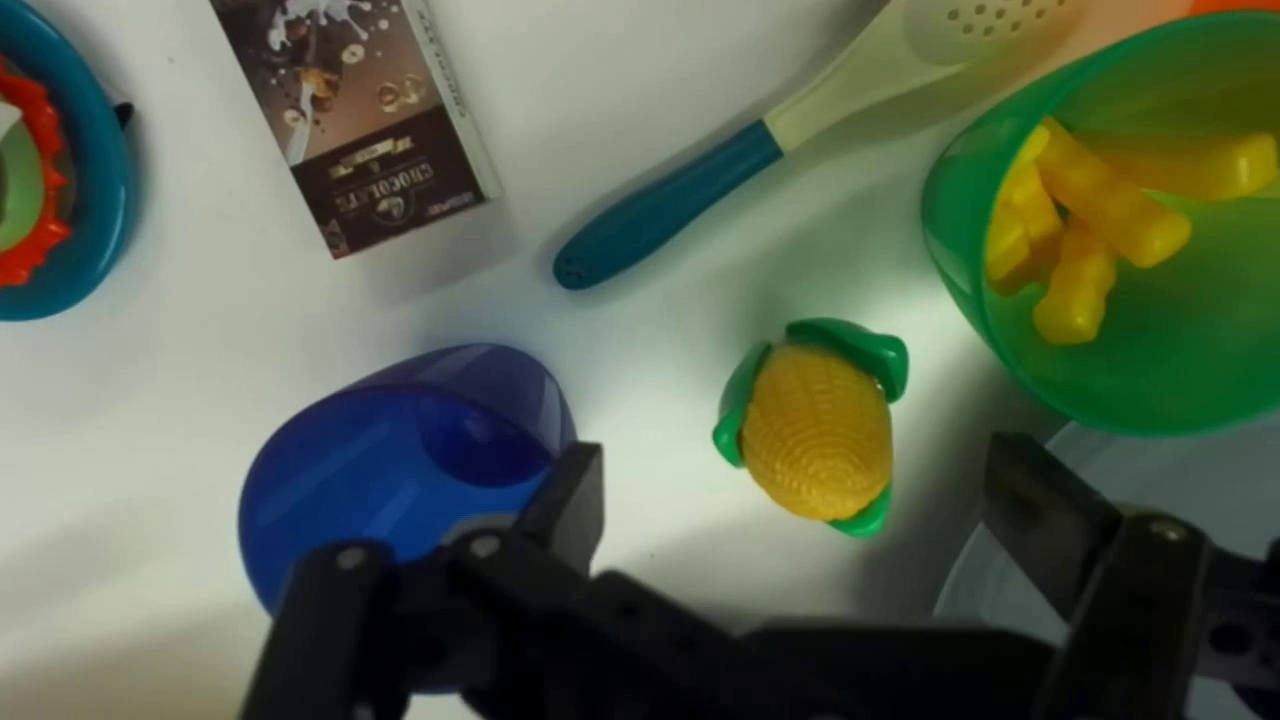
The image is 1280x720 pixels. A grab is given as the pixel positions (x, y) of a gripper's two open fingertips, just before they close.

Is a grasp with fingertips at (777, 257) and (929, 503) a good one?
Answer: Yes

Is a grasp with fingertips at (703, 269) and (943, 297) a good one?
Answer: No

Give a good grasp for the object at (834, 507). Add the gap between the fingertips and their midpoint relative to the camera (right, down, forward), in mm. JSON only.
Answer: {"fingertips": [[690, 396], [919, 416]], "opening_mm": 57, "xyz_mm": [40, 11, 182]}

